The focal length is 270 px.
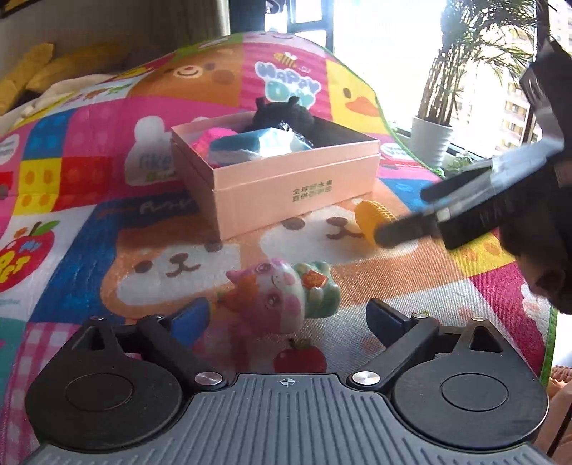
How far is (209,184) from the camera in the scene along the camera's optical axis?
0.690 ft

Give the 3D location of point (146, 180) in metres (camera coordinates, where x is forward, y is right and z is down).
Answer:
(0.340, -0.198, -0.078)

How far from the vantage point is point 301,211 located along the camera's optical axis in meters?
0.267

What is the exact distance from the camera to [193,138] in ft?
1.112

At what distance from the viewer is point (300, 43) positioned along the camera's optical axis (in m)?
0.491

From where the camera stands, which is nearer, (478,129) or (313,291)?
(313,291)

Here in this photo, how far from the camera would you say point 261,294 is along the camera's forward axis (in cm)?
13.5

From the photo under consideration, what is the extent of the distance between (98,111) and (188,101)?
0.151 metres

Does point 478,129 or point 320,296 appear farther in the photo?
point 478,129

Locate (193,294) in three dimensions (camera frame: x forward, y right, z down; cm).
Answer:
(18.3, -6.6, 4.2)

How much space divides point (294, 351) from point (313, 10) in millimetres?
3074

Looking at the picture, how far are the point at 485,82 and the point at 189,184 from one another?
210.1 centimetres

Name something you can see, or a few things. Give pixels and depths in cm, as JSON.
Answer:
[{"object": "lucky-cat figurine", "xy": [282, 293], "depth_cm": 13.4}]

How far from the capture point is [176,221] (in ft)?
0.849

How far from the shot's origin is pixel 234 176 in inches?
8.12

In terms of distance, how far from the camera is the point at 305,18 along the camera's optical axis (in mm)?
2169

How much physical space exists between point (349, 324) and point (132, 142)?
0.374 m

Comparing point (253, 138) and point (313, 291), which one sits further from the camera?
point (253, 138)
